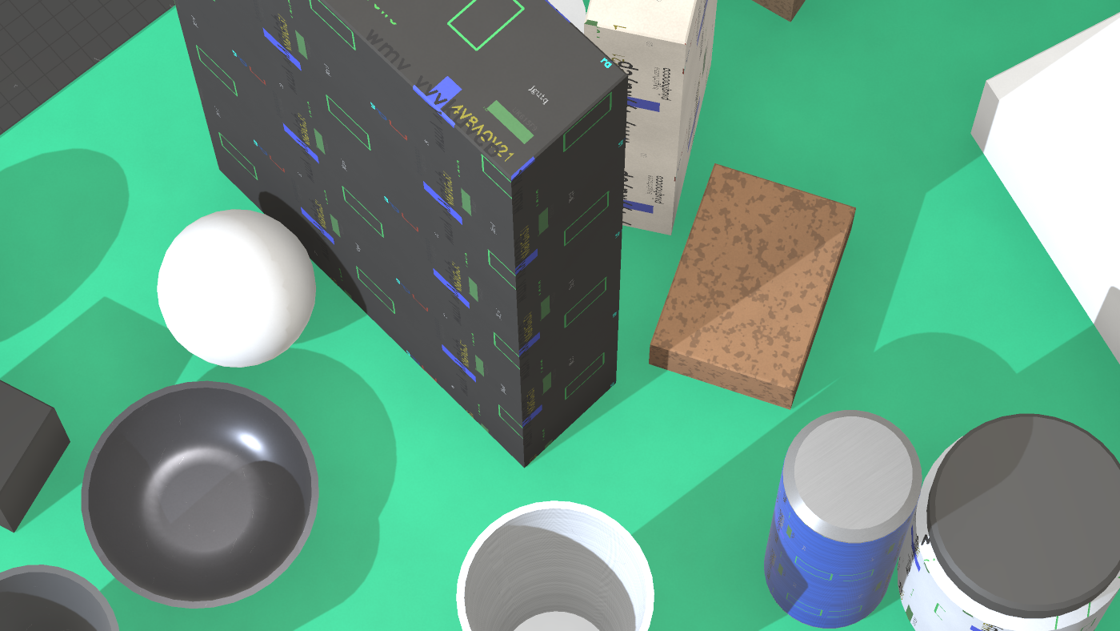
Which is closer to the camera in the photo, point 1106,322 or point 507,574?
point 507,574

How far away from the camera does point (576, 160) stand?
42.36 inches

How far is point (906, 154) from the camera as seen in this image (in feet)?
4.529

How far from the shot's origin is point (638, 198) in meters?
1.337

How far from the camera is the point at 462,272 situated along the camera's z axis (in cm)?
117.5

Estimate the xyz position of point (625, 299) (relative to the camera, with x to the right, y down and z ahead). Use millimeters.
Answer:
(28, -7, 1357)

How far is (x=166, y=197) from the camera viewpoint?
1375 millimetres

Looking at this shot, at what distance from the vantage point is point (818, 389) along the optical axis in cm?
134.2

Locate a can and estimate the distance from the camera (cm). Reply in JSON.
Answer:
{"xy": [841, 517], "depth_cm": 118.2}

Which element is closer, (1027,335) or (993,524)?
(993,524)

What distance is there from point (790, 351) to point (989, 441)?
122 mm

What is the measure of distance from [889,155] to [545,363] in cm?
22.9

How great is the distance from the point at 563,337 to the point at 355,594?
0.162m

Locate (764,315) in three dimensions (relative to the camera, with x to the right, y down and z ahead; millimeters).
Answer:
(87, 0, 1326)

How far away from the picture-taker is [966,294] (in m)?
1.357

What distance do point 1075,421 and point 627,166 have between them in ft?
0.728

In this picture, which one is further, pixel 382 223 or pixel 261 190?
pixel 261 190

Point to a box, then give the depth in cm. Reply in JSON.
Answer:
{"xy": [657, 94], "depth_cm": 123.4}

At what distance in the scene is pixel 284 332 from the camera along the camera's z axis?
130.7 centimetres
